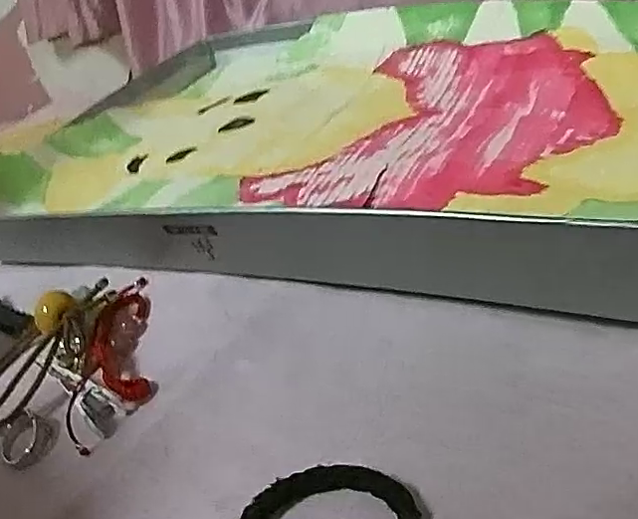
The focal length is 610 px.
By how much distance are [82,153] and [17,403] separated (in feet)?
0.667

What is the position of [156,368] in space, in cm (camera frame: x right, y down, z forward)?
(-5.6, 3.5, 20.2)

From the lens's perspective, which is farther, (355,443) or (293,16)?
(293,16)

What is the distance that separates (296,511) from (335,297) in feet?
0.260

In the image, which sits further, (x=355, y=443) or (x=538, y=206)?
(x=538, y=206)

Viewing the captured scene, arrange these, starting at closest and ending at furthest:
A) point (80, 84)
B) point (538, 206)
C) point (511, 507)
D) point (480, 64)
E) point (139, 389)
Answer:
point (511, 507), point (139, 389), point (538, 206), point (480, 64), point (80, 84)

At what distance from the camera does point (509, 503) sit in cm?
13.0

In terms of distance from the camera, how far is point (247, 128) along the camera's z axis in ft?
1.142

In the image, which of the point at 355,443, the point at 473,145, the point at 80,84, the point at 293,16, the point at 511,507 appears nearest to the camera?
the point at 511,507

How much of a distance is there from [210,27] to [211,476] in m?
0.917

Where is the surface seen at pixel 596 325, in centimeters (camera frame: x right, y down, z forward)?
(8.2, 1.7, 16.7)

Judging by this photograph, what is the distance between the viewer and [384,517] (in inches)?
5.38

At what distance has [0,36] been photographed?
1734 millimetres

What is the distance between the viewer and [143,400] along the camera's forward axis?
7.52 inches

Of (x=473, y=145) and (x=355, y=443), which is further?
(x=473, y=145)

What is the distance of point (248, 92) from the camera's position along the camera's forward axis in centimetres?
40.6

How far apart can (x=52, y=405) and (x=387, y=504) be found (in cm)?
13.2

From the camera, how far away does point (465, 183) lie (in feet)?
0.788

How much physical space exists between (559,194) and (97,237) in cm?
18.3

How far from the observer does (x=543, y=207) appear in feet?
0.703

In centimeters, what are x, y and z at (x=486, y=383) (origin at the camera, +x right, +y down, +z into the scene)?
(4.6, 3.3, 16.1)

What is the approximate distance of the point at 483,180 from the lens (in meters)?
0.239

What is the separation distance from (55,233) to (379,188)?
14.1 centimetres
